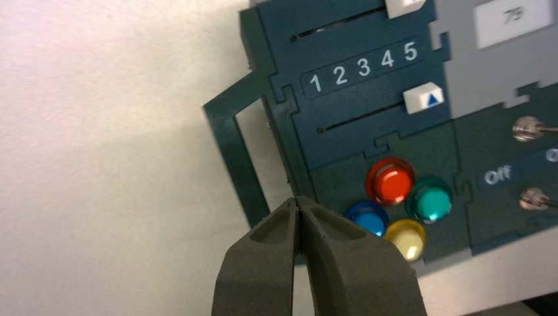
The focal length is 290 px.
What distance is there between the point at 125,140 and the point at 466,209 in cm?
27.3

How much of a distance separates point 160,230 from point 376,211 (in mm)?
194

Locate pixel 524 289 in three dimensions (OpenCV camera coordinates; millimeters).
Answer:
(294, 156, 337)

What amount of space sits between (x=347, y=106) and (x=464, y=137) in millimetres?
87

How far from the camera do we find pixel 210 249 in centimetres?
27.7

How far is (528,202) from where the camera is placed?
206mm

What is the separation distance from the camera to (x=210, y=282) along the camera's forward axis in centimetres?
28.6

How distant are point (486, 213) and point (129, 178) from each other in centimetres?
28.7

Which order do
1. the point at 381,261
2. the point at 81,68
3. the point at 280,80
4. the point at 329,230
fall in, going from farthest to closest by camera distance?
the point at 81,68 > the point at 280,80 > the point at 329,230 > the point at 381,261

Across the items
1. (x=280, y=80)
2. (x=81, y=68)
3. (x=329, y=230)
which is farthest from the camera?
(x=81, y=68)

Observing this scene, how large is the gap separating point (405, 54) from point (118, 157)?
23.5 cm

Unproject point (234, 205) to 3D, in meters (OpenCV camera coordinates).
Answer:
(-0.041, 0.044, 0.269)

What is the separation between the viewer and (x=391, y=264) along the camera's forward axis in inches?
2.89

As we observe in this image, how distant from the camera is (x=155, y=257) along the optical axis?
272 mm

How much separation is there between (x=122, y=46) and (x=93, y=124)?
0.068 m

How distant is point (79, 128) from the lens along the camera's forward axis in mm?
236

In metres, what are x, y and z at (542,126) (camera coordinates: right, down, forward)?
(0.180, -0.023, 0.192)

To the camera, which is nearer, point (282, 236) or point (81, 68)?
point (282, 236)

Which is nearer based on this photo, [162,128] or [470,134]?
[470,134]

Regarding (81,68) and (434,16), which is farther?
(81,68)

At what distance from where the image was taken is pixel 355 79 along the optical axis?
17.1cm

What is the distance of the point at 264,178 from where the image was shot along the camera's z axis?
0.267 m

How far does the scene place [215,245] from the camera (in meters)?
0.277
